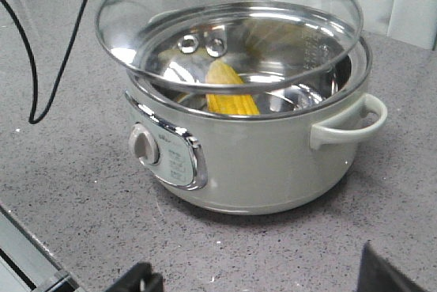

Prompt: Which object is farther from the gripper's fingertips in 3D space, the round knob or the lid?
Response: The lid.

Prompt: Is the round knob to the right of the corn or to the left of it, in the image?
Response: Left.

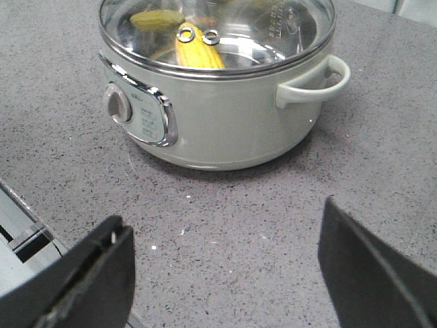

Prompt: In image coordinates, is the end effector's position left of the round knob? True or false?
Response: False.

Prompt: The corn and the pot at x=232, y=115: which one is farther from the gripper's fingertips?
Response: The corn.

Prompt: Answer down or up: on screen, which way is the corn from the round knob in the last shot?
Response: Up.

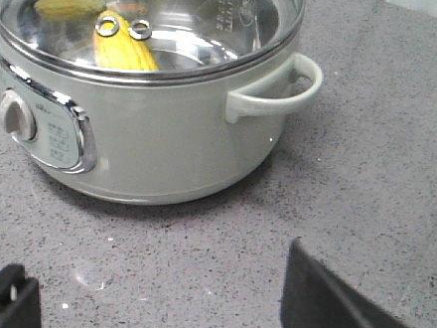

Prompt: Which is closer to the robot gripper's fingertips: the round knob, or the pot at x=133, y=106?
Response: The pot.

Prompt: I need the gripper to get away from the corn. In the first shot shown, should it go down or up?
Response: Down.

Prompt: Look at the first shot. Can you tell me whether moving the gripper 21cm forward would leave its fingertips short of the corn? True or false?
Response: True.

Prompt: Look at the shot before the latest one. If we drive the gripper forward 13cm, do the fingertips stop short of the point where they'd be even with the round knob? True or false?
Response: True.

